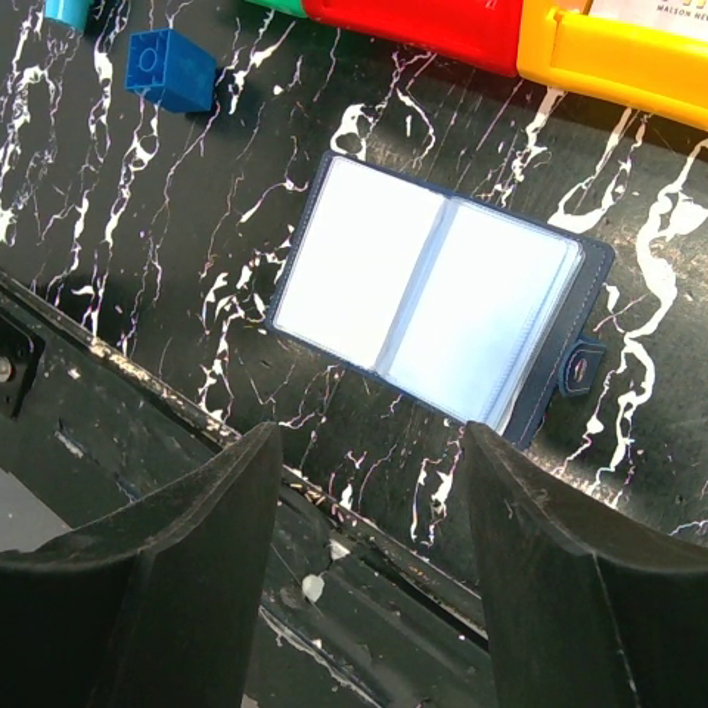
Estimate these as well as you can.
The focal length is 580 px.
aim check on the small blue cube, tolerance 5 cm
=> No.
